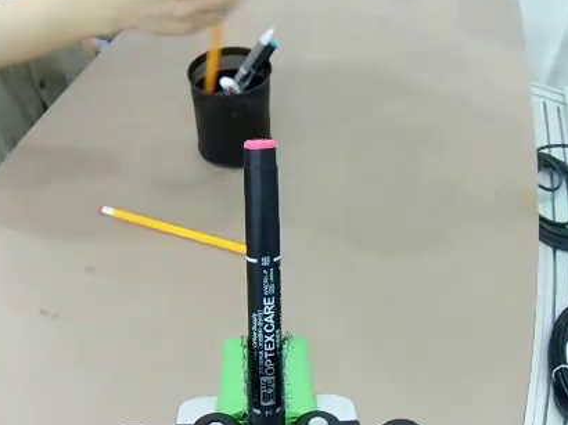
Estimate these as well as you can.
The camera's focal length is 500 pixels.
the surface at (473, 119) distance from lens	57.8 centimetres
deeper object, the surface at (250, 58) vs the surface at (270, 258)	The surface at (250, 58)
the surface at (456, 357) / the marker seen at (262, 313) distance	32.8 centimetres
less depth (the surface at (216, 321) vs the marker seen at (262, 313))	The marker seen at (262, 313)
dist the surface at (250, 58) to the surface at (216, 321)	25.4 centimetres
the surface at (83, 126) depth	56.1 centimetres
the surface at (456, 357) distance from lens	39.5 centimetres
